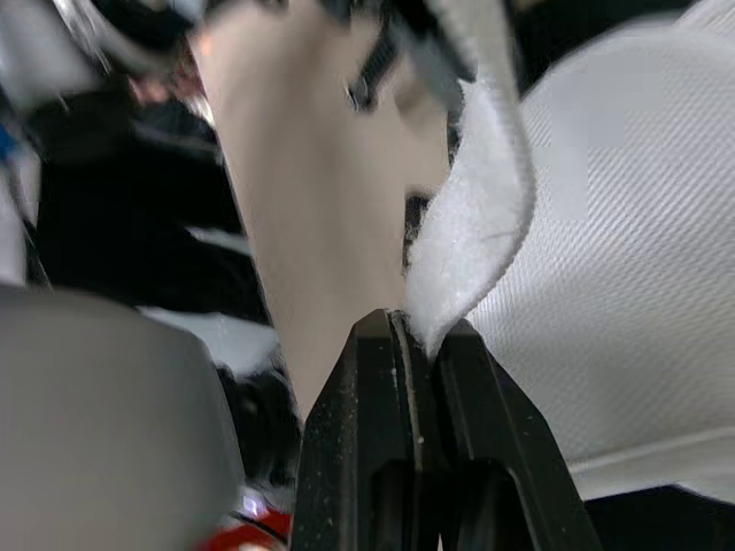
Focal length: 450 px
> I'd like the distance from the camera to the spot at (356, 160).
223 mm
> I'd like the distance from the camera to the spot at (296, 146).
258 mm
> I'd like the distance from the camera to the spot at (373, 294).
213 mm
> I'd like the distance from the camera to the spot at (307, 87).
254 mm
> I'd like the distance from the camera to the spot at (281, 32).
274 mm
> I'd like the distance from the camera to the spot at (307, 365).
243 mm
